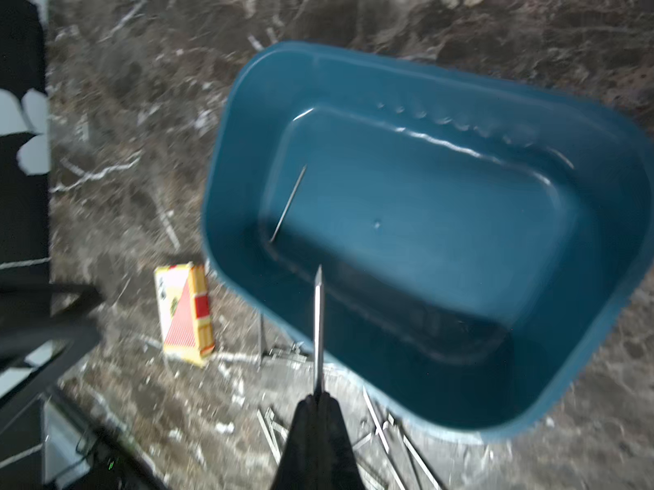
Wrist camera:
A string stretched from point <444, 253> to point <334, 104> would measure 14.2 centimetres.
Point <592, 266> is at a depth of 14.1 centimetres.
The actual distance between point <72, 185> and point <338, 30> is close to 48.8 centimetres.
